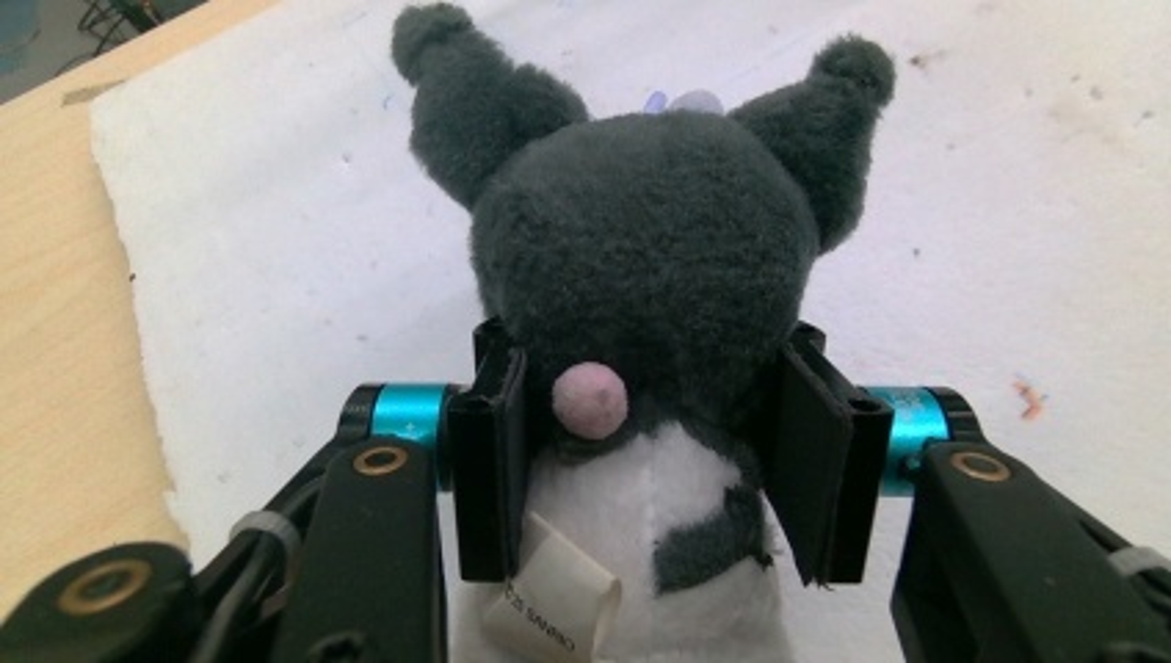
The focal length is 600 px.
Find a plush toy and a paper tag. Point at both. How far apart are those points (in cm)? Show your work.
Plush toy: pixel (655, 219), depth ≈ 8.0 cm
Paper tag: pixel (550, 614), depth ≈ 7.7 cm
Difference across the image ≈ 5.3 cm
Depth difference = 8.0 - 7.7 = 0.3 cm
Total distance = sqrt(difference across the image^2 + depth difference^2) = sqrt(5.3^2 + 0.3^2) = 5.3 cm
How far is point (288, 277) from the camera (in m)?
0.228
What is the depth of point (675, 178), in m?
0.080
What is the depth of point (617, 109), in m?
0.241
